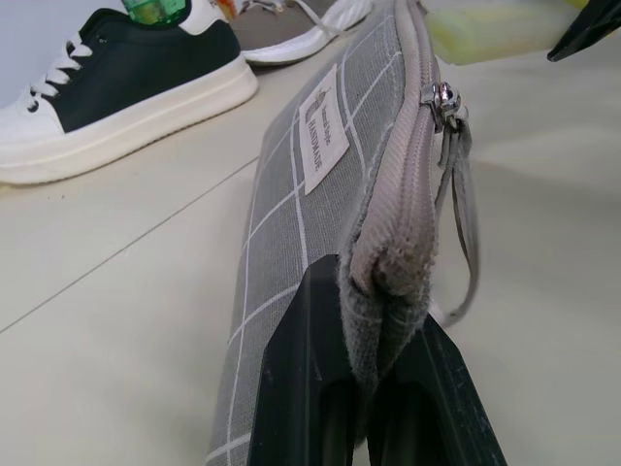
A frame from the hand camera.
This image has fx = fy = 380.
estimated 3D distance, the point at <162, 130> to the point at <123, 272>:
186 mm
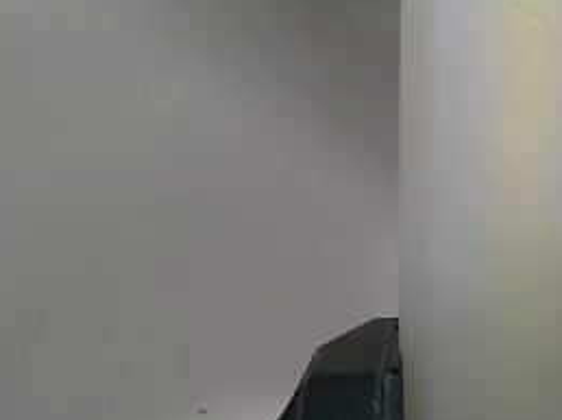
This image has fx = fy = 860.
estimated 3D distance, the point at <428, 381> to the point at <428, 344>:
4 mm
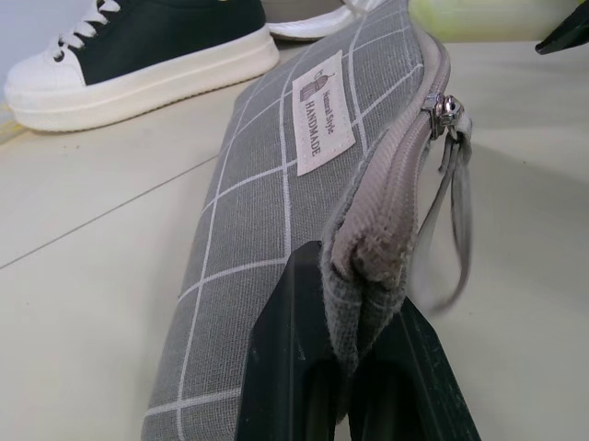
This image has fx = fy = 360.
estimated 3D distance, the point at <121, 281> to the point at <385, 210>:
155 mm
